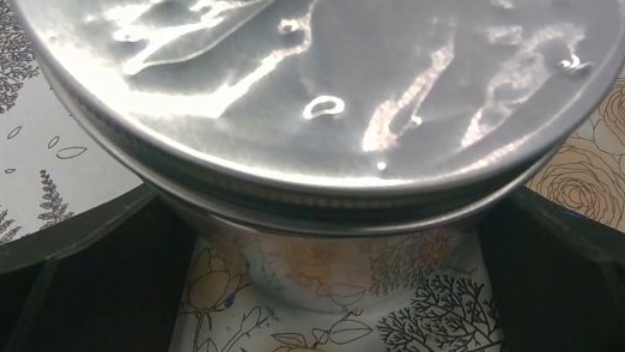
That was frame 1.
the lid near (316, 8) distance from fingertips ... 9.0 cm.
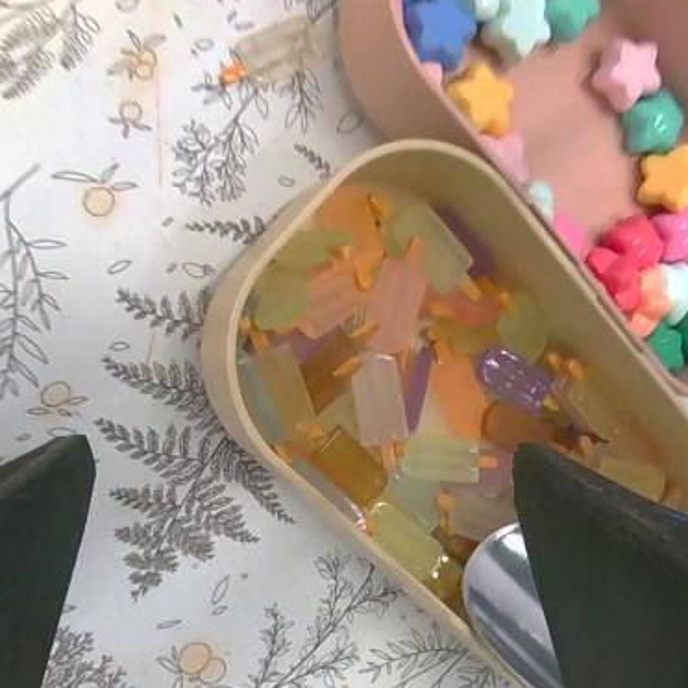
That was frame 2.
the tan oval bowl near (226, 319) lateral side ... Left.
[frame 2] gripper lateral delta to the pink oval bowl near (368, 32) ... Right by 1.8 cm.
